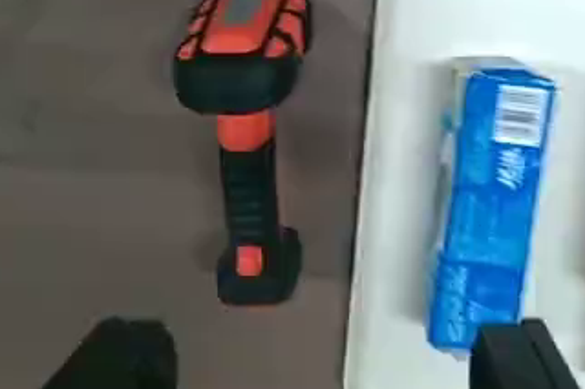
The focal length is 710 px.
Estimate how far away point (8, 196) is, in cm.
49.5
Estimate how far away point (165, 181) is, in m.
0.48
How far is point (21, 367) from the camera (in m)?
0.52
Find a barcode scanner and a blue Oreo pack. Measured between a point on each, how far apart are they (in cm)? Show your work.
Barcode scanner: pixel (244, 48), depth ~ 37.9 cm
Blue Oreo pack: pixel (499, 112), depth ~ 40.2 cm
Offset in the image plane ~ 14.5 cm
Depth offset = 40.2 - 37.9 = 2.3 cm
Straight-line distance = sqrt(offset in the image plane**2 + depth offset**2) = sqrt(14.5**2 + 2.3**2) = 14.7 cm
